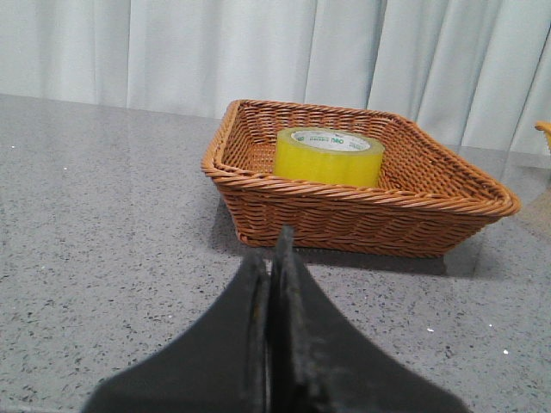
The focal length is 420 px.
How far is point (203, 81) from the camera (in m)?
0.76
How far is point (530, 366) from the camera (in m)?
0.24
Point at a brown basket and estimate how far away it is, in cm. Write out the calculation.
Pixel: (362, 219)
Opposite edges: (203, 169), (509, 190)
Apparent size = √((509 − 203)² + (190 − 169)²) = 307 px
True size ≈ 23.9 cm
Distance = focal length × true size ÷ apparent size = 420 × 23.9 ÷ 307 = 32.7 cm
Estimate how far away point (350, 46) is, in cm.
73.6
